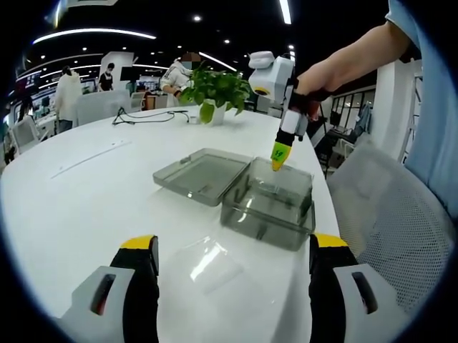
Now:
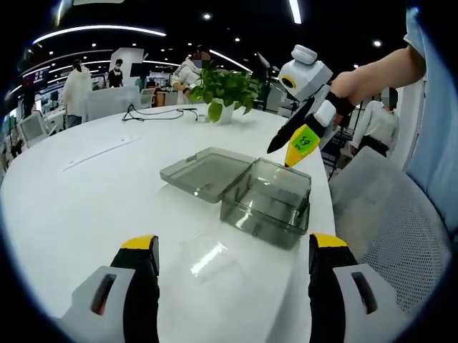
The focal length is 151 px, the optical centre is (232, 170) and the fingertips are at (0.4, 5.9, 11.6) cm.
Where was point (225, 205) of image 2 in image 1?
[225, 208]
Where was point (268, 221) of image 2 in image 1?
[271, 222]
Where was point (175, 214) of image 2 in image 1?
[171, 218]
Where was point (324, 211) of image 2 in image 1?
[326, 209]
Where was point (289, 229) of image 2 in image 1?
[293, 229]
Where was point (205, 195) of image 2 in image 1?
[203, 198]
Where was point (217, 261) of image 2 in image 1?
[218, 265]
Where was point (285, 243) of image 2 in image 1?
[291, 244]
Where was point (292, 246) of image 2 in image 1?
[298, 247]
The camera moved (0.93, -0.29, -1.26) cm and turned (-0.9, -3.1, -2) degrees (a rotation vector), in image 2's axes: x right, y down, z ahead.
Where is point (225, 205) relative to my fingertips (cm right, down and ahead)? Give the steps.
Match in image 1: (225, 208)
Lens distortion: small
Corrected for the turn = (225, 208) rotated by (0.9, 3.1, 2) degrees = (232, 205)
Parallax in x = 232 - 225 = 7 px, too small to triangulate
Depth by eye ≈ 19.0 cm
Right of the camera ≈ -1.0 cm
Down from the camera ≈ 4.5 cm
Offset = (right, down, depth) - fingertips = (-1.0, 4.5, 19.0) - (0.4, 5.9, 11.6) = (-1.4, -1.4, 7.4) cm
Between the fingers? no
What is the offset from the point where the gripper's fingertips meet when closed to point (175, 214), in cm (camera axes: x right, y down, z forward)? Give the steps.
Match in image 1: (171, 218)
Lens distortion: small
Corrected for the turn = (171, 218) rotated by (0.9, 3.1, 2) degrees = (179, 213)
Parallax in x = 179 - 175 = 4 px, too small to triangulate
Depth by eye ≈ 20.2 cm
Right of the camera ≈ -8.3 cm
Down from the camera ≈ 6.3 cm
Offset = (right, down, depth) - fingertips = (-8.3, 6.3, 20.2) - (0.4, 5.9, 11.6) = (-8.7, 0.4, 8.6) cm
Between the fingers? no
